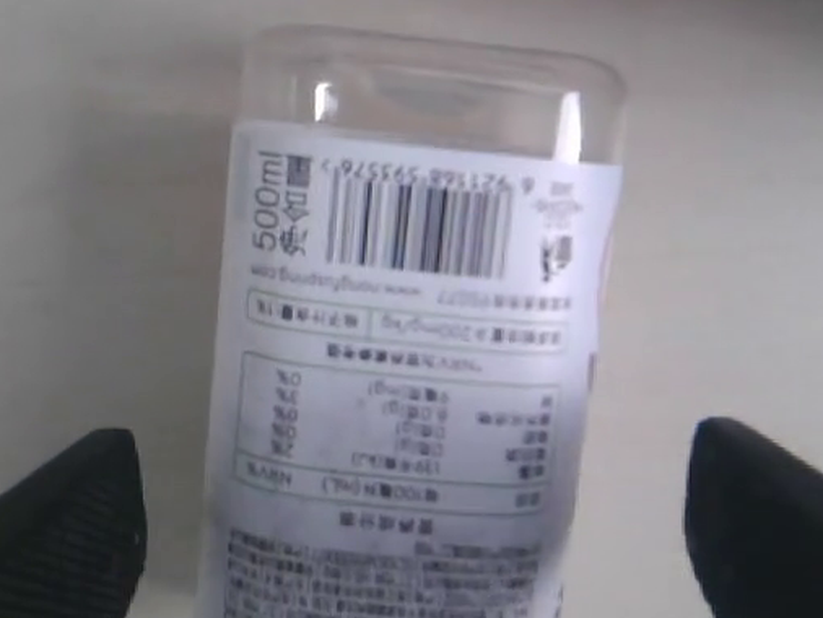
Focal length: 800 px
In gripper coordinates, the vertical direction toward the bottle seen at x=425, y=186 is up.
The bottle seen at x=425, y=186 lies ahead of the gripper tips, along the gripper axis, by 0.008 metres.
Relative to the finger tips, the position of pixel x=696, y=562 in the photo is lower.
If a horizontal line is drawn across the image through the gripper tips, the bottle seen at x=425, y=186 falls above it.
